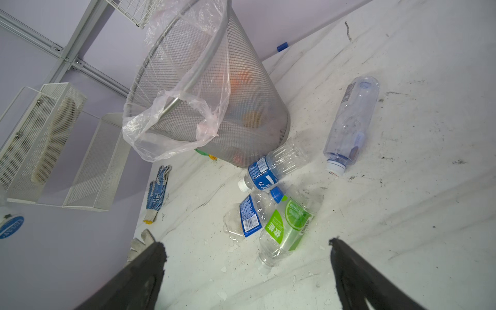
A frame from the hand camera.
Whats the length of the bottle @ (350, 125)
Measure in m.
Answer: Best guess, 0.183 m.
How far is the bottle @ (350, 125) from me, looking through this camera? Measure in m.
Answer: It's 0.312 m away.
